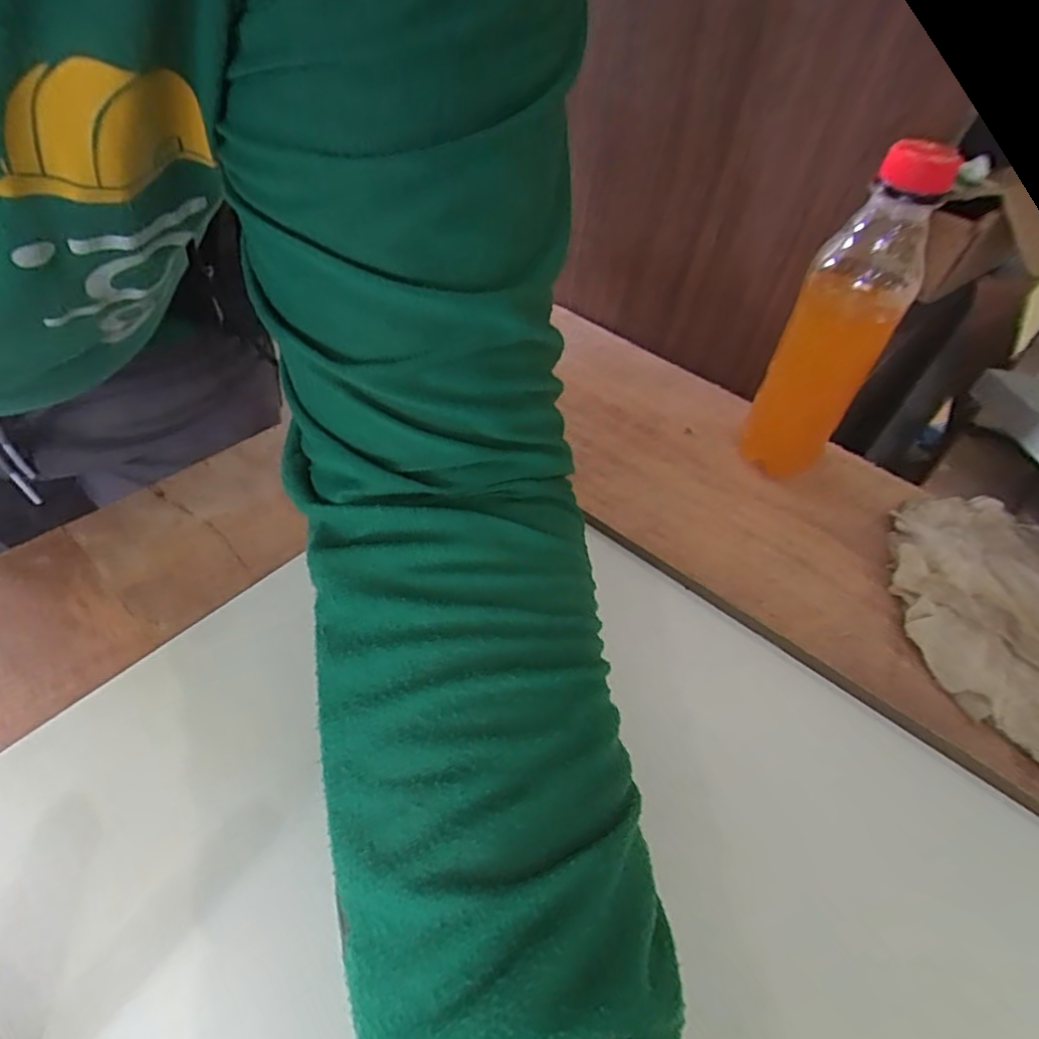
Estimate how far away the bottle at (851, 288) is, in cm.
33.2
